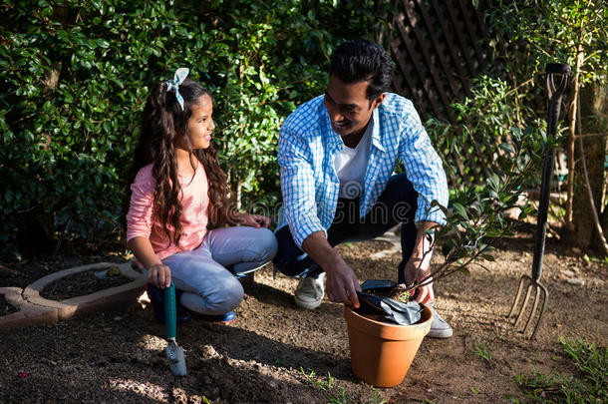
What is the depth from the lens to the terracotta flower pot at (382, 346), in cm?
187.9
